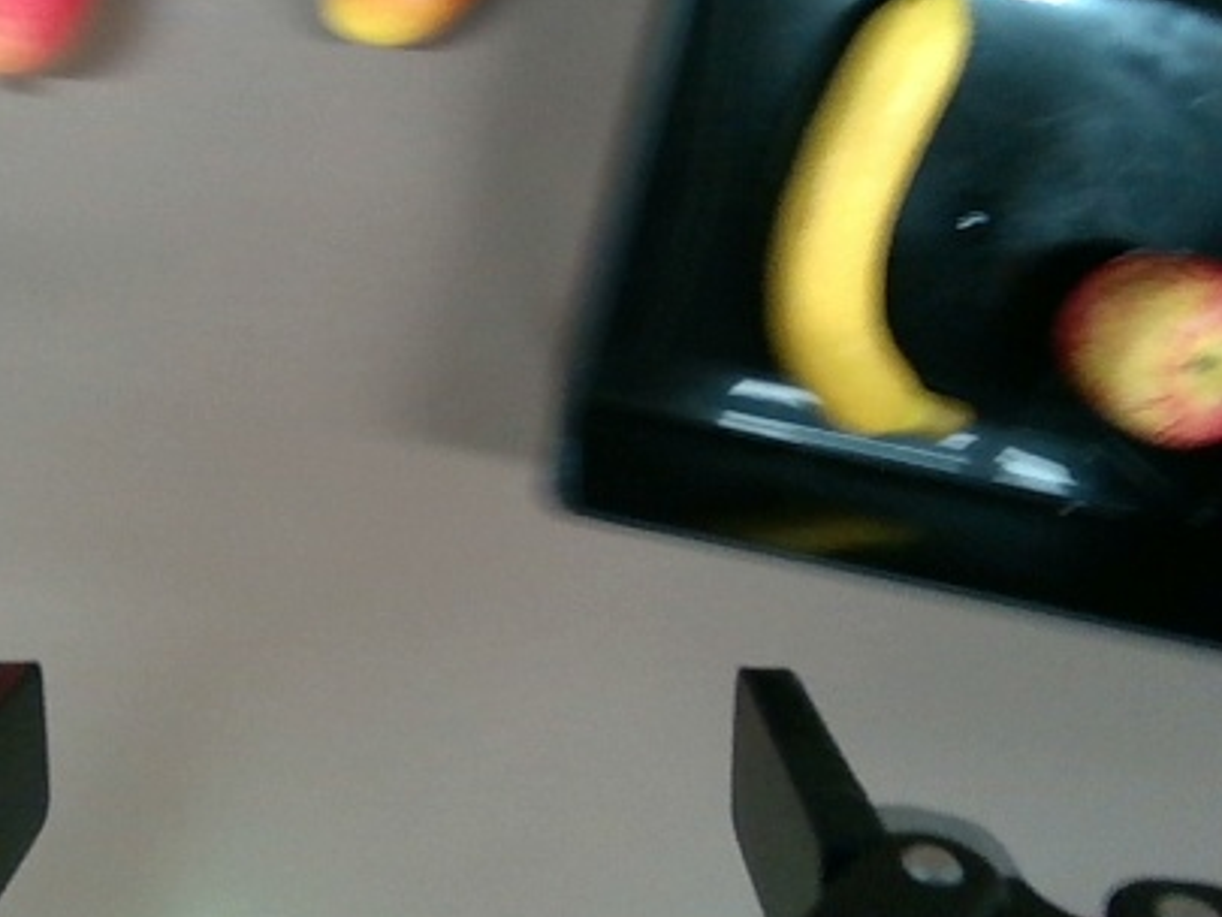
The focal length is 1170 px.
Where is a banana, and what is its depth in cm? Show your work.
Pixel: (864, 140)
Opposite edges: (866, 20), (869, 433)
Span in the image = √((869 - 866)² + (433 - 20)²) = 413 px
Real span ≈ 16.7 cm
Distance from the camera = focal length · real span / span in the image = 1170 · 16.7 / 413 = 47.3 cm
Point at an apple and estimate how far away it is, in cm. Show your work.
Pixel: (1181, 348)
Opposite edges: (1132, 435), (1220, 260)
Span in the image = √((1220 - 1132)² + (435 - 260)²) = 196 px
Real span ≈ 7.3 cm
Distance from the camera = focal length · real span / span in the image = 1170 · 7.3 / 196 = 43.6 cm
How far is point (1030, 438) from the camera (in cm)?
51.1
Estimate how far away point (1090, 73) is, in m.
0.467
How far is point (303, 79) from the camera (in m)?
0.477
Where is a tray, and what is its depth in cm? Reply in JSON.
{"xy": [1181, 85], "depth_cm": 46.7}
